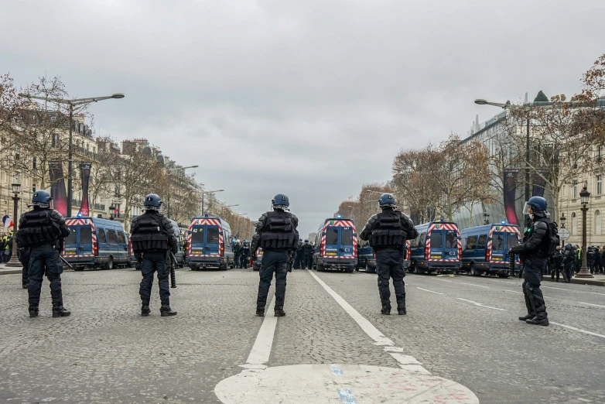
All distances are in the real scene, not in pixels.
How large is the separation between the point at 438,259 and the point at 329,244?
552 centimetres

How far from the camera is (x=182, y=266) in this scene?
150ft

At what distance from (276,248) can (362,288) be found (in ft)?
28.8

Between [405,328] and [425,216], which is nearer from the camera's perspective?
[405,328]

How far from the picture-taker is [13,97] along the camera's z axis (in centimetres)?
3064

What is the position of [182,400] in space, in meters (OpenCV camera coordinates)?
(-0.83, 1.36, 4.60)

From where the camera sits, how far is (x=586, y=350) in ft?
23.1

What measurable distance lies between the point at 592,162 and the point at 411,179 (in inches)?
1078

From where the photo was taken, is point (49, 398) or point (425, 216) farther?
point (425, 216)

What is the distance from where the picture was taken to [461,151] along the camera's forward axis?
55531 millimetres

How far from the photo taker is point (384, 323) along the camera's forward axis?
9.09m

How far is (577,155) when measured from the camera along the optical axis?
3531cm

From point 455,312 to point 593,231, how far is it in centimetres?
5323

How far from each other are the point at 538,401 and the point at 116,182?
57966mm

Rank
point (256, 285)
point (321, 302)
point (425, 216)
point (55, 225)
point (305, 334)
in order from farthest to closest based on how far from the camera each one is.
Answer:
point (425, 216) → point (256, 285) → point (321, 302) → point (55, 225) → point (305, 334)

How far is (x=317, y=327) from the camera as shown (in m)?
8.49

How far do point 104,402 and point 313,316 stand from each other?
5.51 m

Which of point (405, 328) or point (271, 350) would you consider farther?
point (405, 328)

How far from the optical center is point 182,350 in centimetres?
657

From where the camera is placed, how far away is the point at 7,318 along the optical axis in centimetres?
952

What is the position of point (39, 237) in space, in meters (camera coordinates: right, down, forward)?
(-3.76, 0.52, 9.60)

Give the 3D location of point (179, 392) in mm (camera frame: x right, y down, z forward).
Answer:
(-886, 1372, 4844)

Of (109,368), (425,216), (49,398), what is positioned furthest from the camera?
(425,216)
